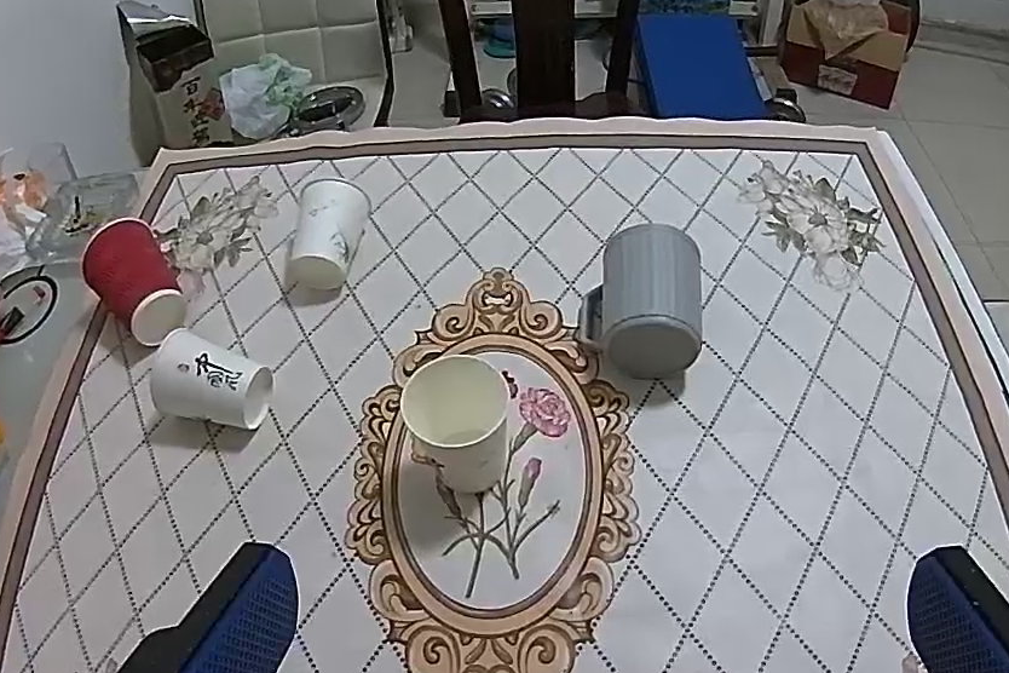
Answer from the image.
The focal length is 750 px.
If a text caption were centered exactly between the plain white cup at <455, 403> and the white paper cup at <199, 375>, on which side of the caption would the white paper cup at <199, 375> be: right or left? left
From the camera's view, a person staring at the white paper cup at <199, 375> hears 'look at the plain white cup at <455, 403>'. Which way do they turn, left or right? right
